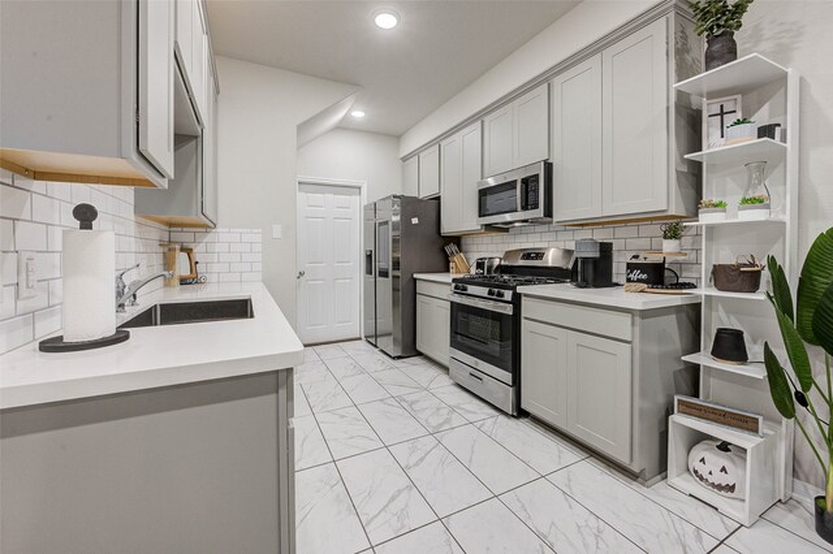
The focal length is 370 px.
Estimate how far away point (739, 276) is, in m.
1.724
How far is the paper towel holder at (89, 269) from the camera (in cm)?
89.0
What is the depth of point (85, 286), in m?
0.893
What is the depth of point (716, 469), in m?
1.695
